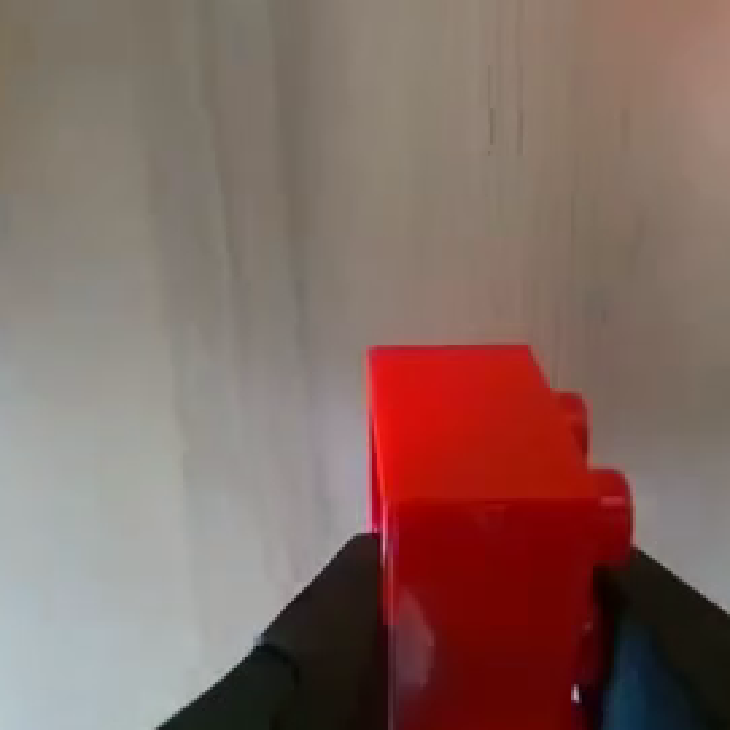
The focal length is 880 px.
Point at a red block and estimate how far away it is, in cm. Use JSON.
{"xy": [475, 583], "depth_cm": 7.9}
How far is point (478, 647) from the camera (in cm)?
8.2
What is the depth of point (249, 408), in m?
0.131
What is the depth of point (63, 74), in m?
0.117
